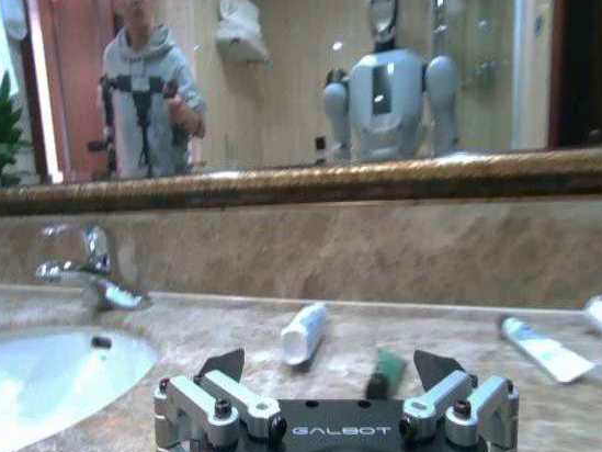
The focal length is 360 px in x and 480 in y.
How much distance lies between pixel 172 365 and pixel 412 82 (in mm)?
1193

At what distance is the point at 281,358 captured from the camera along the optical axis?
45.1 centimetres

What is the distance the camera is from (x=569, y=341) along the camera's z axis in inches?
16.99

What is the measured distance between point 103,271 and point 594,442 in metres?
0.70

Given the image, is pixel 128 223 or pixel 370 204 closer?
pixel 370 204

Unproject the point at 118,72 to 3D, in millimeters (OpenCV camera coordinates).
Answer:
(-837, -526, 1679)

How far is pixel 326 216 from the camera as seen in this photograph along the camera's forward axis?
1.999 feet

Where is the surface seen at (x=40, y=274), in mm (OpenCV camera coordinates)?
(-411, 58, 567)

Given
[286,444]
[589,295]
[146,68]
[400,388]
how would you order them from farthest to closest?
[146,68], [589,295], [400,388], [286,444]

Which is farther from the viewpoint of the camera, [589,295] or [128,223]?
[128,223]

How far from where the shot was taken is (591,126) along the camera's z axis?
1.38 meters

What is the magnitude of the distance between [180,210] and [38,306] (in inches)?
12.40

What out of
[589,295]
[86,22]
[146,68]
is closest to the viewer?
[589,295]

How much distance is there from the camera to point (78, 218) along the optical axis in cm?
78.4

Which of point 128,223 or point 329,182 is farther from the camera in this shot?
point 128,223

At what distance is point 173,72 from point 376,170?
147.3 centimetres

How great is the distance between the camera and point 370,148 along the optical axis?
4.600 feet

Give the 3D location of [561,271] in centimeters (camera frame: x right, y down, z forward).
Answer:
(38.2, 5.0, 50.7)

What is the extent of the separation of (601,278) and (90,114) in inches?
104.08

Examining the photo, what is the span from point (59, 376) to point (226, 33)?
2244 millimetres

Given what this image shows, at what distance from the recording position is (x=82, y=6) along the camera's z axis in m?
2.36

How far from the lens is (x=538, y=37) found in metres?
1.75

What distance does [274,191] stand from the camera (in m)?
0.63
